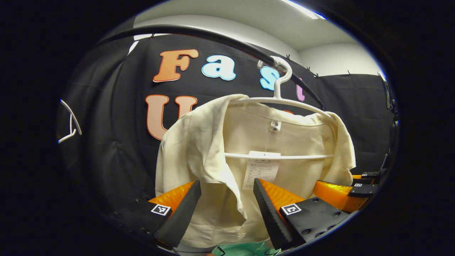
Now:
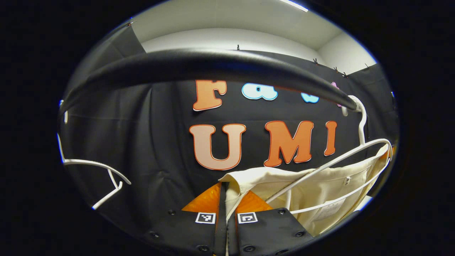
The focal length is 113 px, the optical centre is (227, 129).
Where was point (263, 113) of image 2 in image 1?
[218, 91]
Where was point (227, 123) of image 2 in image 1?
[180, 95]
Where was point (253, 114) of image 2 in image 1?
[208, 90]
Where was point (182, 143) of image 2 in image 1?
[138, 113]
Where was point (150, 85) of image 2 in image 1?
[123, 58]
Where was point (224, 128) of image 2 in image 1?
[176, 100]
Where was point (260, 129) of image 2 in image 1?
hidden
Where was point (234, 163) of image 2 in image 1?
hidden
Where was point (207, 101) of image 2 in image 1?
[167, 74]
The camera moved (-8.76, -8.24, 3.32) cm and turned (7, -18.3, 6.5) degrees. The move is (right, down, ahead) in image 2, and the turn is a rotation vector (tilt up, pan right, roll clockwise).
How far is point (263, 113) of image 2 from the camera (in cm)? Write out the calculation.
Same point in image 1: (218, 91)
Lens distortion: too large to triangulate
Depth by eye ~ 63.5 cm
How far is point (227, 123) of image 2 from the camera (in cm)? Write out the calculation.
Same point in image 1: (180, 95)
Lens distortion: too large to triangulate
Depth by eye ~ 64.6 cm
